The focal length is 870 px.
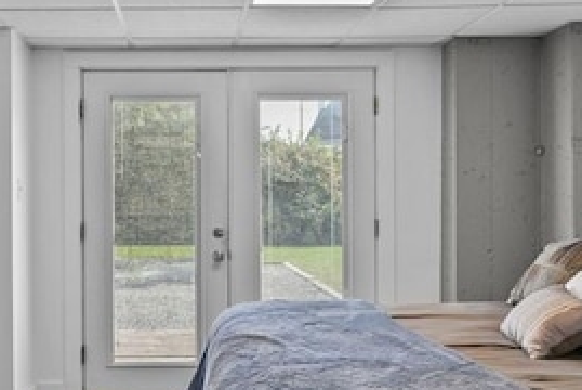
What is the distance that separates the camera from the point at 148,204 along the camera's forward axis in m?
5.21

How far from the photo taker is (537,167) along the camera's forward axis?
205 inches

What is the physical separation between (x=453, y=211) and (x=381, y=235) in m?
0.45

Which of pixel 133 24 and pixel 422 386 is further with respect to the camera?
pixel 133 24

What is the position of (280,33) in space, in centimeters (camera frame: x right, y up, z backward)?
(-7, 88, -481)

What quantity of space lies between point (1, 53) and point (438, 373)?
324cm

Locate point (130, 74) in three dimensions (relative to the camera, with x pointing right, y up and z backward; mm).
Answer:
(-975, 728, -5208)

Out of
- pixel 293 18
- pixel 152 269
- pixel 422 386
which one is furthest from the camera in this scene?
pixel 152 269

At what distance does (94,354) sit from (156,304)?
489mm

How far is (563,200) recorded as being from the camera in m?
4.84

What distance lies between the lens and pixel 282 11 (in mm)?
4254

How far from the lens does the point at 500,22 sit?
15.3ft

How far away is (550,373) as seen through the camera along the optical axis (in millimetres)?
2497

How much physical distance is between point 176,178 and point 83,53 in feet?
3.07

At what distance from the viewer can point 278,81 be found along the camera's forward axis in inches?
209

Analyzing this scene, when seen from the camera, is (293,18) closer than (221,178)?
Yes

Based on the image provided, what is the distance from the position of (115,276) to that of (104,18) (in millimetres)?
1644

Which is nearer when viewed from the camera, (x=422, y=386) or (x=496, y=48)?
(x=422, y=386)

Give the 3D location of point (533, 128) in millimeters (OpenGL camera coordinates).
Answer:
(1384, 377, -5193)

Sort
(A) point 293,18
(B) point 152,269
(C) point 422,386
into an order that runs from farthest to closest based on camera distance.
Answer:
(B) point 152,269 > (A) point 293,18 > (C) point 422,386

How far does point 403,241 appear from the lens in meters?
5.33

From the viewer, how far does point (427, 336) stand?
122 inches

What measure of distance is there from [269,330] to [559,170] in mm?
2601
